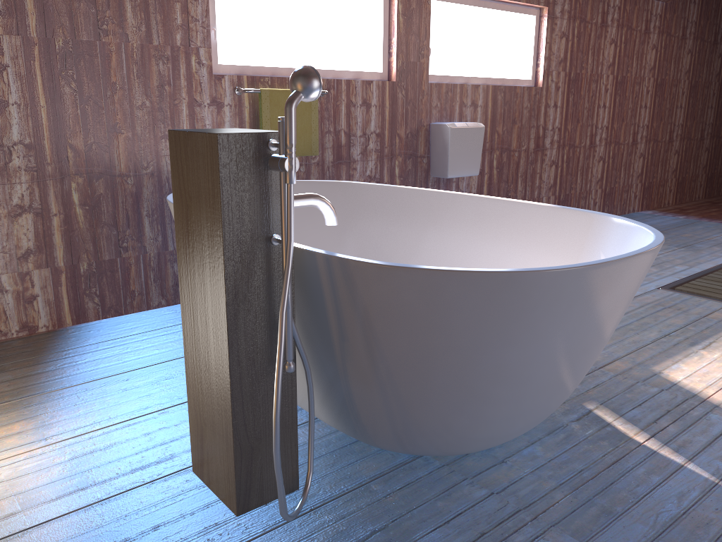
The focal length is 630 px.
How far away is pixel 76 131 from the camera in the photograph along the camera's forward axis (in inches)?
111

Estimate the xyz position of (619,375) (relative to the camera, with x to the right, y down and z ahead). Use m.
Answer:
(1.01, 0.41, 2.44)

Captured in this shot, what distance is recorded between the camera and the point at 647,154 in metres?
6.18

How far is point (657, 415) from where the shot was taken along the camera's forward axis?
213 cm

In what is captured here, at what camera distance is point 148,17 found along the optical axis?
9.58 feet

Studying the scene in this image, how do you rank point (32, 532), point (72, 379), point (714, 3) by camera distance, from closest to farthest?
point (32, 532) < point (72, 379) < point (714, 3)

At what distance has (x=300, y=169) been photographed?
362 centimetres

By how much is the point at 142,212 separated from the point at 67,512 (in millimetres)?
1768

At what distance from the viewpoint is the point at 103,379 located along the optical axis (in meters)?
2.39

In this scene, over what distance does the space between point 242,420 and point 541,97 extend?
13.7 ft

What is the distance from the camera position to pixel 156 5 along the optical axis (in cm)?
293

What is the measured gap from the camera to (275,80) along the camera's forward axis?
11.2ft

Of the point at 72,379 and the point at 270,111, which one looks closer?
the point at 72,379

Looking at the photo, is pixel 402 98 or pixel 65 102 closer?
pixel 65 102

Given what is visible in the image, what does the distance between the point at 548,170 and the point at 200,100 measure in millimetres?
3102

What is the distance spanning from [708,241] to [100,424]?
4636 mm

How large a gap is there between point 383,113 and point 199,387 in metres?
2.69

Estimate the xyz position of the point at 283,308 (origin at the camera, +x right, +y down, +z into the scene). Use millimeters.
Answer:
(-175, 86, 1418)

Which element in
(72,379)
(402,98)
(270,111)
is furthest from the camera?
(402,98)

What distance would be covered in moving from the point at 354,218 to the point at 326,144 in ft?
2.77

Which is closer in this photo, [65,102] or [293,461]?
[293,461]

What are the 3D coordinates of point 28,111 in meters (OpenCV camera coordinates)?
(-1.43, -0.68, 2.69)

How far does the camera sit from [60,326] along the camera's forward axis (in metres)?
2.95
